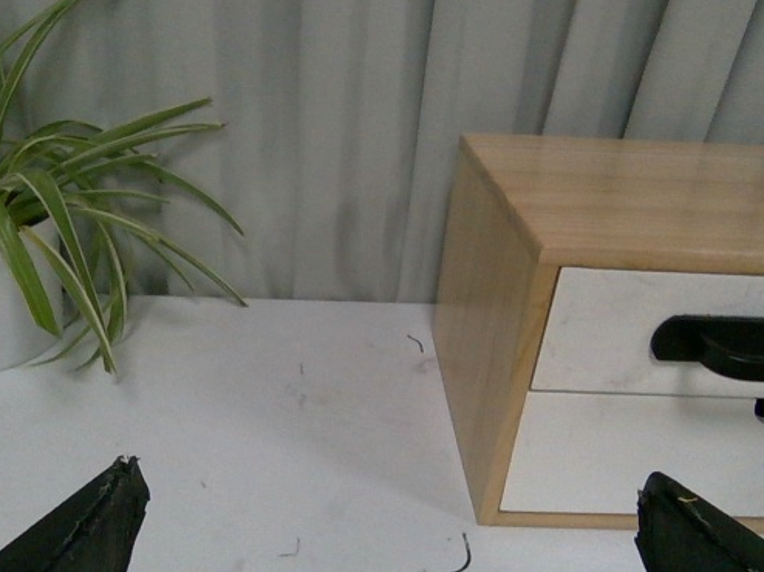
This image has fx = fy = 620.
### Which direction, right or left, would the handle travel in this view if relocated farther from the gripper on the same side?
Right.

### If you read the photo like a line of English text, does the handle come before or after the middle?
After.

